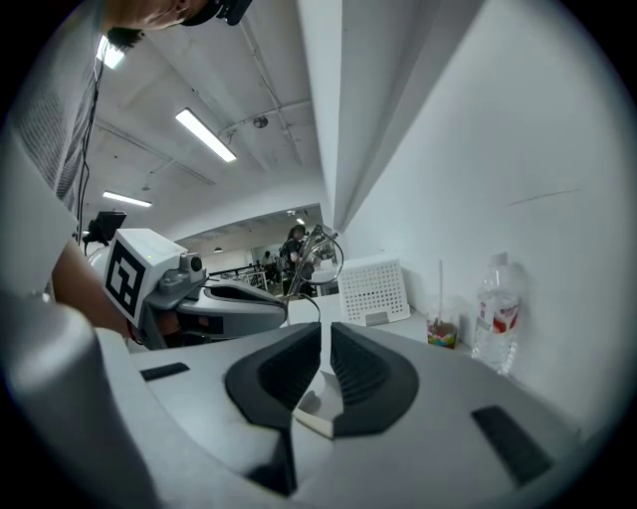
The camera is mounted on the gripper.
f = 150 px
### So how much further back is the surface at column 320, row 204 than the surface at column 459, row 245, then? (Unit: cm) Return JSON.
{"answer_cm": 318.8}

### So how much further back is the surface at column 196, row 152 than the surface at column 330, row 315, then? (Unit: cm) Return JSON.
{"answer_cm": 154.1}

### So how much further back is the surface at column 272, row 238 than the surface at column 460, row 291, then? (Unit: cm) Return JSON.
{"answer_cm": 407.0}

